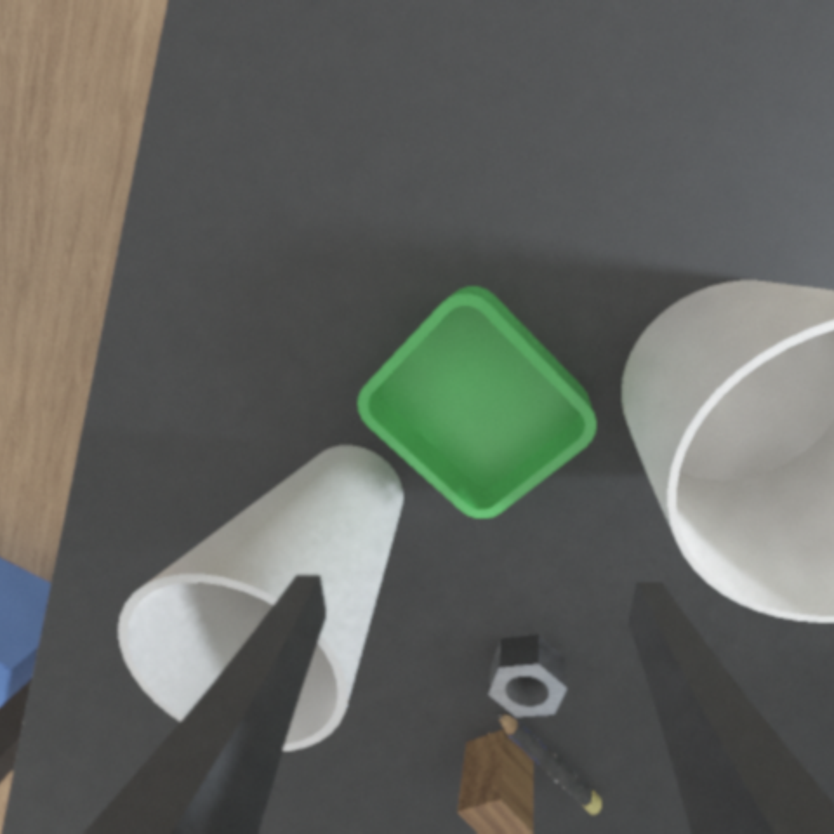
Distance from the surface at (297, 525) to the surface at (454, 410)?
around 8.7 centimeters
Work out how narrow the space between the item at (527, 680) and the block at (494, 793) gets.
around 4.1 centimeters
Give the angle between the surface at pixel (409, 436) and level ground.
around 88 degrees
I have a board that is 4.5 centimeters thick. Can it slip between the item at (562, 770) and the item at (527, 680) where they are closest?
no
